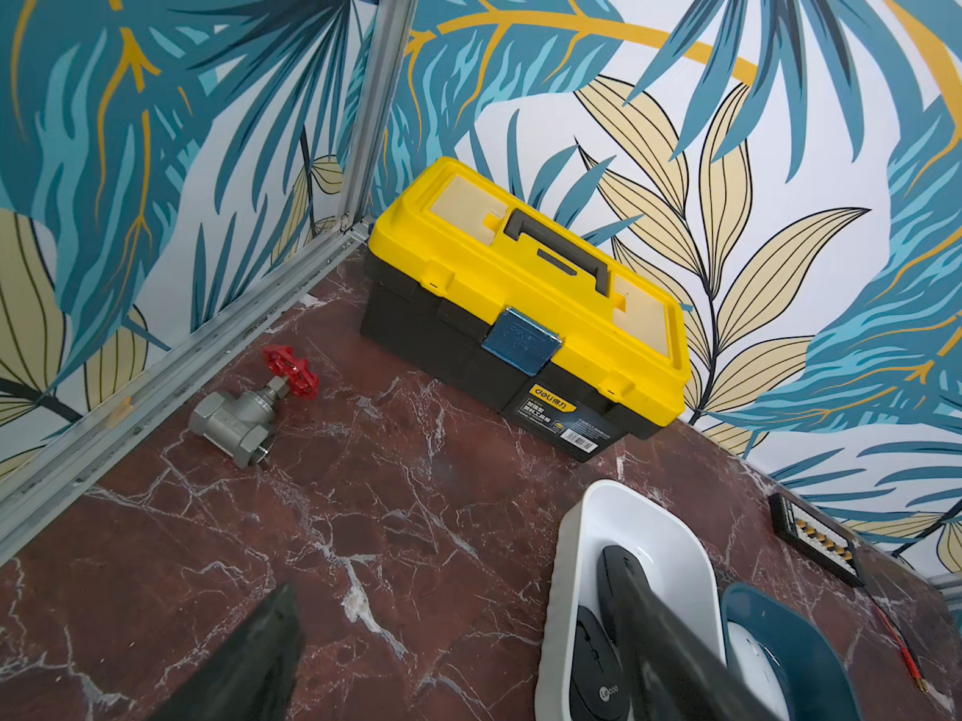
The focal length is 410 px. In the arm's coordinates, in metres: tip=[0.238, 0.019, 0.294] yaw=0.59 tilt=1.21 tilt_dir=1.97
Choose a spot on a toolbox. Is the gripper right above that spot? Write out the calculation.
Toolbox: at (501, 303)
Spot straight below the gripper: (282, 689)
Gap right in the picture ≈ 0.110 m
Gap up in the picture ≈ 0.274 m
Picture right, in the arm's axes = (cos(yaw), sin(yaw)) = (cos(0.59), sin(0.59)) = (0.831, 0.556)
Picture up, in the arm's axes = (-sin(yaw), cos(yaw)) = (-0.556, 0.831)
Move = gap right × picture right + gap up × picture up = 0.110 × (0.831, 0.556) + 0.274 × (-0.556, 0.831) = (-0.061, 0.289) m
Target = tip + move = (0.238, 0.019) + (-0.061, 0.289) = (0.177, 0.308) m
Distance to move = √((-0.061)² + 0.289²) = 0.295 m
Lined up (within 0.02 m)? 0.295 ≥ 0.02, so no
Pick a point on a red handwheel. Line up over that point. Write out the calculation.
Red handwheel: at (290, 367)
Spot straight below the gripper: (282, 689)
Gap right in the picture ≈ -0.058 m
Gap up in the picture ≈ 0.230 m
Picture right, in the arm's axes = (cos(yaw), sin(yaw)) = (cos(0.59), sin(0.59)) = (0.831, 0.556)
Picture up, in the arm's axes = (-sin(yaw), cos(yaw)) = (-0.556, 0.831)
Move = gap right × picture right + gap up × picture up = -0.058 × (0.831, 0.556) + 0.230 × (-0.556, 0.831) = (-0.176, 0.159) m
Target = tip + move = (0.238, 0.019) + (-0.176, 0.159) = (0.062, 0.178) m
Distance to move = √((-0.176)² + 0.159²) = 0.237 m
Lined up already (within 0.02 m)? 0.237 ≥ 0.02, so no
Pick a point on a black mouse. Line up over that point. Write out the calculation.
Black mouse: at (599, 695)
Spot straight below the gripper: (282, 689)
Gap right in the picture ≈ 0.255 m
Gap up in the picture ≈ -0.001 m
Picture right, in the arm's axes = (cos(yaw), sin(yaw)) = (cos(0.59), sin(0.59)) = (0.831, 0.556)
Picture up, in the arm's axes = (-sin(yaw), cos(yaw)) = (-0.556, 0.831)
Move = gap right × picture right + gap up × picture up = 0.255 × (0.831, 0.556) + (-0.001) × (-0.556, 0.831) = (0.212, 0.141) m
Target = tip + move = (0.238, 0.019) + (0.212, 0.141) = (0.450, 0.160) m
Distance to move = √(0.212² + 0.141²) = 0.255 m
Lined up already (within 0.02 m)? 0.255 ≥ 0.02, so no
